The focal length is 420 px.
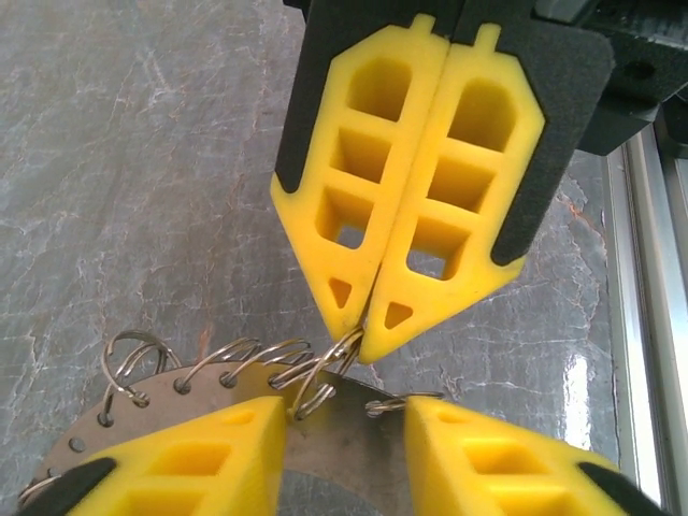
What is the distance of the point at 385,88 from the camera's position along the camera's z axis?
0.081m

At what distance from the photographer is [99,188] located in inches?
11.23

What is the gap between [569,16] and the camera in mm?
67

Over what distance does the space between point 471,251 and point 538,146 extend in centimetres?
2.1

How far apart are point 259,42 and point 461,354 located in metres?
0.330

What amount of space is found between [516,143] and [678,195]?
0.784 feet

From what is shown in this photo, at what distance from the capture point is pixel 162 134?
314 millimetres

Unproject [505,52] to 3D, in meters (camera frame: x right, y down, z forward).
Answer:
(0.028, -0.034, 0.070)

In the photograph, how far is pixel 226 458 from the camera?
6.8 cm

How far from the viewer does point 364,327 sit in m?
0.086

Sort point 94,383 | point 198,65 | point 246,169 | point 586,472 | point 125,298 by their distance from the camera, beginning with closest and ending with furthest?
point 586,472 → point 94,383 → point 125,298 → point 246,169 → point 198,65

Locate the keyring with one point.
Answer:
[315, 402]

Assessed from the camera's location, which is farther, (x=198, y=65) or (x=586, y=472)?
(x=198, y=65)

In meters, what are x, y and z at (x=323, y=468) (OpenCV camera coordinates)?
(-0.004, 0.048, 0.097)

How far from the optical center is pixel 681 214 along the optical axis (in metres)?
0.234

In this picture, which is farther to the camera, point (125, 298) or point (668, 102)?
point (668, 102)

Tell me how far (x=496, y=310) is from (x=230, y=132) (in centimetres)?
22.0

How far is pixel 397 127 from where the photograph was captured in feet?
0.248
